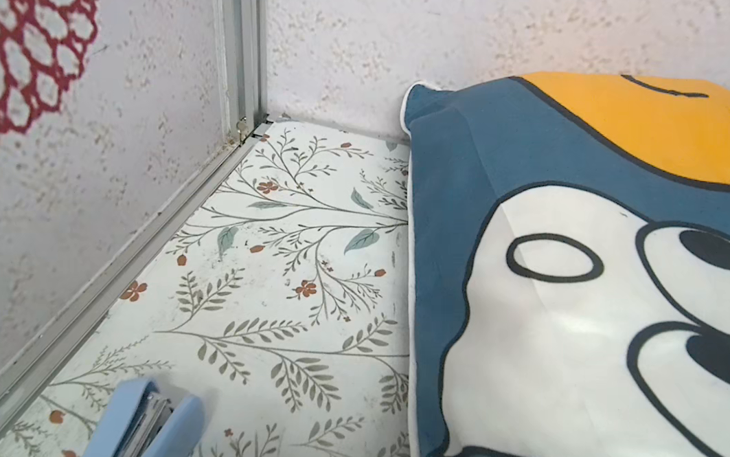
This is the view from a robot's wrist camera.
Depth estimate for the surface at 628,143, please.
0.260 m

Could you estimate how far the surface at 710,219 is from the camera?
0.222 m

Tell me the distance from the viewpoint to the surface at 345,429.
0.222 m

